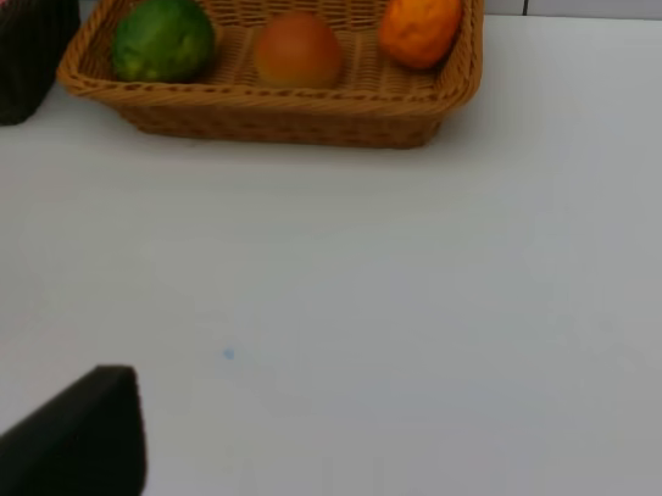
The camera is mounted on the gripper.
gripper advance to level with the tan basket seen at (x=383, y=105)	0.384 metres
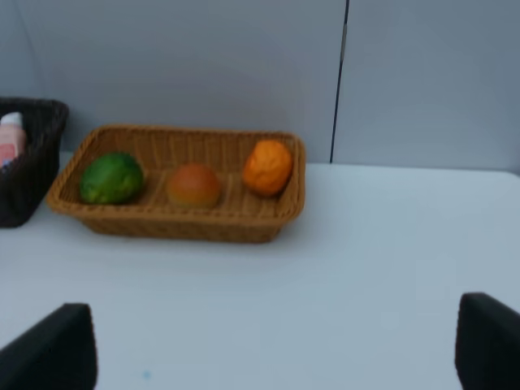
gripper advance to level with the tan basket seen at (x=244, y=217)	0.397 metres
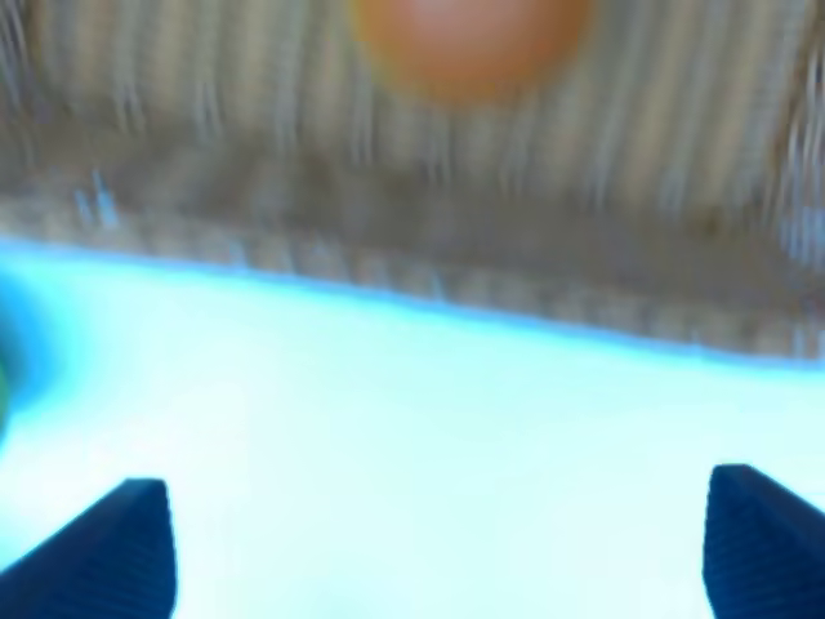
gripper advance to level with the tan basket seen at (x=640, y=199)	0.144 metres
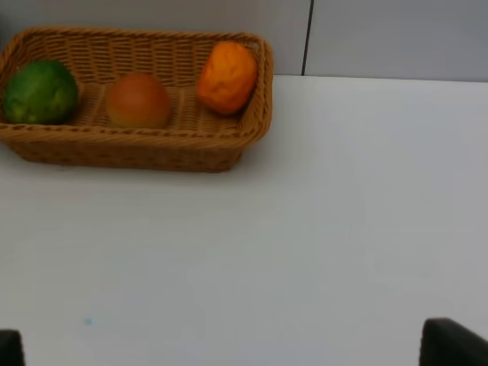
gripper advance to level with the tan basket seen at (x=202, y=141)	0.383 metres
